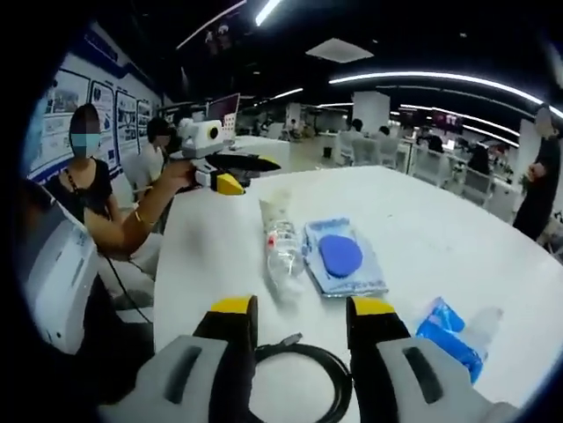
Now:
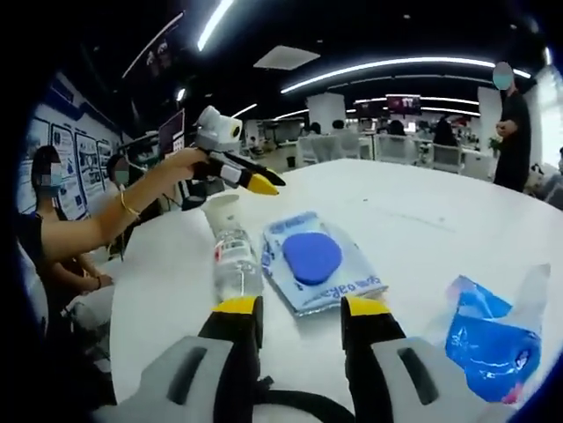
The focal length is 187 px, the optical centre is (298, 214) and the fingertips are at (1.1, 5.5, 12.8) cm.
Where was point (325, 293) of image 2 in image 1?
[346, 285]
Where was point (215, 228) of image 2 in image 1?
[265, 216]
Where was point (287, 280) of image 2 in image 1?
[319, 270]
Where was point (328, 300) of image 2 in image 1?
[348, 289]
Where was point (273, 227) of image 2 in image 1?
[313, 225]
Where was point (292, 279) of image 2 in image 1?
[323, 270]
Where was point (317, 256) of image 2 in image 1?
[343, 256]
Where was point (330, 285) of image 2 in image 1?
[350, 280]
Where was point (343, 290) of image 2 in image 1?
[358, 285]
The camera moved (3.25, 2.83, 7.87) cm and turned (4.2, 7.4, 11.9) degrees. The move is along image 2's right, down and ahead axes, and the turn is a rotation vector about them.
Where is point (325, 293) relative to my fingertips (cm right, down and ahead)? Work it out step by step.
Match in image 1: (346, 285)
Lens distortion: too large to triangulate
Depth by eye ≈ 18.0 cm
Right of the camera ≈ 2.8 cm
Down from the camera ≈ 8.2 cm
From the fingertips = (right, down, depth) - fingertips = (2.8, 8.2, 18.0) - (1.1, 5.5, 12.8) = (1.7, 2.7, 5.2) cm
Would the fingertips close on that exact spot? no
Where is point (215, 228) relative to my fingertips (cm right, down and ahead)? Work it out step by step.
Match in image 1: (265, 216)
Lens distortion: too large to triangulate
Depth by eye ≈ 29.3 cm
Right of the camera ≈ -14.1 cm
Down from the camera ≈ 2.4 cm
From the fingertips = (right, down, depth) - fingertips = (-14.1, 2.4, 29.3) - (1.1, 5.5, 12.8) = (-15.2, -3.1, 16.5) cm
Would the fingertips close on that exact spot? no
